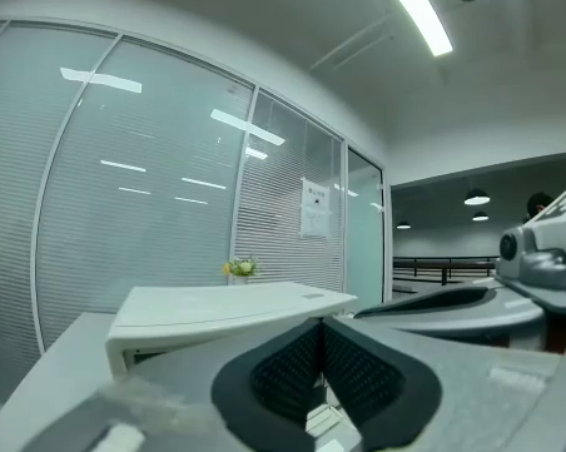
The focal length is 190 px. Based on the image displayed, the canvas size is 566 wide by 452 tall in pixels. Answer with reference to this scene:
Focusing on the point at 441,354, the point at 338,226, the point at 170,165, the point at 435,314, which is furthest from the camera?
the point at 338,226

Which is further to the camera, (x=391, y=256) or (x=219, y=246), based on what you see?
(x=391, y=256)

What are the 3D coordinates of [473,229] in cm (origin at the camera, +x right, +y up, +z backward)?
(394.9, -11.1, -277.4)

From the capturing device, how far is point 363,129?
213.9cm

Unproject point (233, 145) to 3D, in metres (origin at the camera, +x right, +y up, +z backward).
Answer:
(-0.343, 0.536, -1.220)

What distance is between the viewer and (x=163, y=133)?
3.210ft

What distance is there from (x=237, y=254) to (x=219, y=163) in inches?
23.08

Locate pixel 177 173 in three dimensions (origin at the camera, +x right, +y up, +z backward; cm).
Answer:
(-61.3, 29.5, -102.1)

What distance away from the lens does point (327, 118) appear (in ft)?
5.803

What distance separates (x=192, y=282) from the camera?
1025 millimetres

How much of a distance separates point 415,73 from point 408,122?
0.725 metres

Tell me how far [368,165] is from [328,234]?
1.261 meters

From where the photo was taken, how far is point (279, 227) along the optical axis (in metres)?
1.375

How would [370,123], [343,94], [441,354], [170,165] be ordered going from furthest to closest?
[370,123]
[343,94]
[170,165]
[441,354]

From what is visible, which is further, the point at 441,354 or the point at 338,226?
the point at 338,226

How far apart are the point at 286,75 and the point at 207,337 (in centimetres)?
201.6

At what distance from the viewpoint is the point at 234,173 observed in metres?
1.214

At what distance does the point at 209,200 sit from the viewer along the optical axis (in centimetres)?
111.9

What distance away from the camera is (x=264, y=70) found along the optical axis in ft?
4.521

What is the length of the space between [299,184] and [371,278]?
1496 mm

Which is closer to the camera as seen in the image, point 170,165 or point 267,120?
point 170,165

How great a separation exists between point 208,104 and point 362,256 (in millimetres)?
2058

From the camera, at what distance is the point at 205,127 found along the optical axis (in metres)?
1.119
